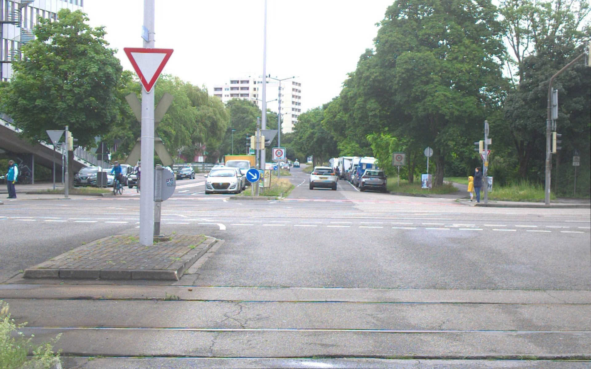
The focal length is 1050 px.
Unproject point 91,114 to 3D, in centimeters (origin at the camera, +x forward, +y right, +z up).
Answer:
(5095, -978, 317)

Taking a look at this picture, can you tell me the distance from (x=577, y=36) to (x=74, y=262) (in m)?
56.2

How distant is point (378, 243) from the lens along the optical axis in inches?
729

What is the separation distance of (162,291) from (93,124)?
131ft

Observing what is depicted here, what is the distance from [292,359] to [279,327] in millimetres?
1597

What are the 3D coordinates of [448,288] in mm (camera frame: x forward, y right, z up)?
(13485, 1984, -1370)

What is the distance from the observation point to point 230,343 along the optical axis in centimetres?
912

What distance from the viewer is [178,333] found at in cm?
963

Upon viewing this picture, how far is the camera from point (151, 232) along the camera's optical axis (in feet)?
67.8

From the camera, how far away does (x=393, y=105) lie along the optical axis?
69488 mm

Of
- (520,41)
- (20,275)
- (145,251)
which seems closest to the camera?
(20,275)

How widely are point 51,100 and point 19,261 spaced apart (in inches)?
1417

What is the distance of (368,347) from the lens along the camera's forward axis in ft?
29.4

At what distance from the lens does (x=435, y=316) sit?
1084cm

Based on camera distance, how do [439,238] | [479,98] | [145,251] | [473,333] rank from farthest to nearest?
[479,98], [439,238], [145,251], [473,333]

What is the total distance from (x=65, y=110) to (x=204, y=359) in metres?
44.0

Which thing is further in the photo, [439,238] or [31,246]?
[439,238]

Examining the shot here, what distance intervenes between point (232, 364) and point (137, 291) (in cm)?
472

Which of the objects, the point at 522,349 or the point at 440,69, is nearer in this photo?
the point at 522,349

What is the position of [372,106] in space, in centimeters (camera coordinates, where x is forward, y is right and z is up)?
(6744, 503, 474)

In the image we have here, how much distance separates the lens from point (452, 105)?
6345 cm

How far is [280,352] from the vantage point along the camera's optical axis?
869 cm

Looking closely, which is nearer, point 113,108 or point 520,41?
point 113,108
